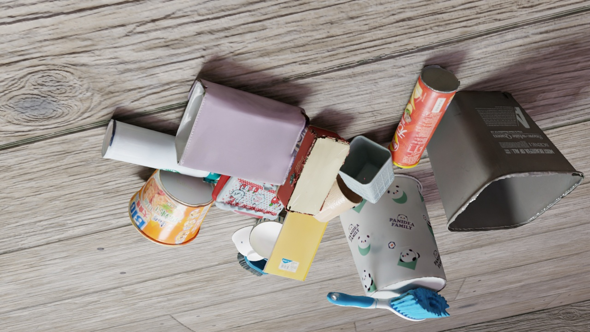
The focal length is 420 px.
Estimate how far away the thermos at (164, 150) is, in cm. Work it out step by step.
Opposite edges: (102, 148), (220, 175)
True size across the line of sight ≈ 22.0 cm
Size in pixels = √((220 − 102)² + (175 − 148)²) = 121 px
Depth = focal length × true size / size in pixels = 420 × 22.0 / 121 = 76.4 cm
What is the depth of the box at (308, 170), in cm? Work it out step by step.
Opposite edges: (332, 131), (293, 212)
True size across the line of sight ≈ 17.3 cm
Size in pixels = √((332 − 293)² + (212 − 131)²) = 90 px
Depth = focal length × true size / size in pixels = 420 × 17.3 / 90 = 80.7 cm
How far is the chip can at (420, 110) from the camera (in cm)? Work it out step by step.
Opposite edges: (444, 68), (394, 165)
True size across the line of sight ≈ 20.6 cm
Size in pixels = √((444 − 394)² + (165 − 68)²) = 109 px
Depth = focal length × true size / size in pixels = 420 × 20.6 / 109 = 79.4 cm
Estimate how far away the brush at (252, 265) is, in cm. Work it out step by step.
Opposite edges: (237, 256), (266, 263)
True size across the line of sight ≈ 8.8 cm
Size in pixels = √((266 − 237)² + (263 − 256)²) = 30 px
Depth = focal length × true size / size in pixels = 420 × 8.8 / 30 = 123.2 cm
